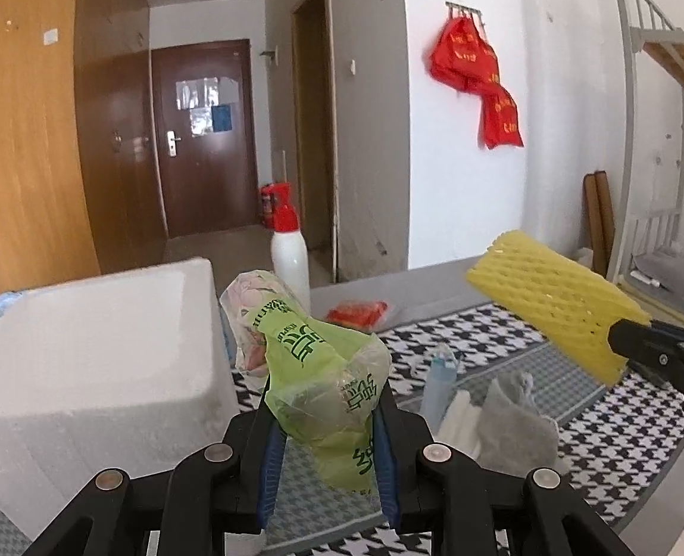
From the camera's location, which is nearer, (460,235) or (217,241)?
(460,235)

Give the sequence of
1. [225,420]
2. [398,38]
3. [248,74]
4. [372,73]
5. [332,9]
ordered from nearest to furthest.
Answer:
[225,420], [398,38], [372,73], [332,9], [248,74]

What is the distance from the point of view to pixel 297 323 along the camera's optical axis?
108 millimetres

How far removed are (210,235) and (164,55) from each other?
6.495ft

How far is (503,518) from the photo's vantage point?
61 mm

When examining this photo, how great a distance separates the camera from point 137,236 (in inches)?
79.59

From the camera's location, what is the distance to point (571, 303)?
0.572 ft

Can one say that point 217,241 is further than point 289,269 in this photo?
Yes

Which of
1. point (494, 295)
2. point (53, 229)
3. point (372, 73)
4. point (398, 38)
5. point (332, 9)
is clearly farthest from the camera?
point (332, 9)

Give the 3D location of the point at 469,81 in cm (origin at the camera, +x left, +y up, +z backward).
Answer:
(-53.1, 80.3, -128.7)

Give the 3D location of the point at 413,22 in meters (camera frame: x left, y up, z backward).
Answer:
(-0.295, 1.016, -1.187)

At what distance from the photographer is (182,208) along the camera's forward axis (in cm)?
349.7

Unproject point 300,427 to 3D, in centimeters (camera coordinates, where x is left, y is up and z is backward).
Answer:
(1.1, -4.0, -9.3)

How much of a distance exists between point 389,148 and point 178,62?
9.156ft

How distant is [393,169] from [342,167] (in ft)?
1.86

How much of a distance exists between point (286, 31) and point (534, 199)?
7.712 ft

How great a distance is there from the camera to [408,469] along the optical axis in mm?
75

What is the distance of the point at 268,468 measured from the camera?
7.6 cm

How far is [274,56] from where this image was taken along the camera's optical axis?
297.6 cm

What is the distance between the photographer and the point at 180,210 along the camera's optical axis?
349.0cm

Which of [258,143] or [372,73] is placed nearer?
[372,73]

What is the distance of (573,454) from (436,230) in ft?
4.50

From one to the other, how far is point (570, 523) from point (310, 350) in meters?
0.08
